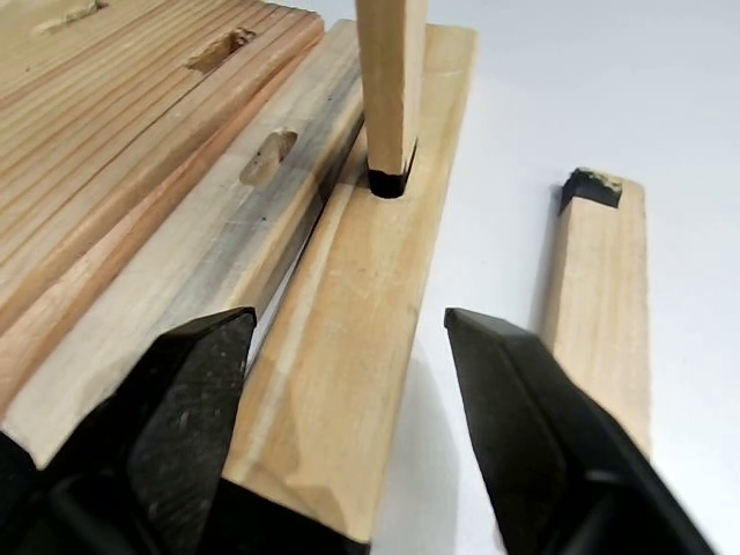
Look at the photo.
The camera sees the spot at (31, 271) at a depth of 11 centimeters.
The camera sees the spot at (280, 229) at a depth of 13 centimeters.
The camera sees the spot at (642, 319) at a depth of 12 centimeters.
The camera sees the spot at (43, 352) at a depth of 10 centimeters.
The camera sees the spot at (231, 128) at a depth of 16 centimeters.
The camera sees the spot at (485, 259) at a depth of 15 centimeters.
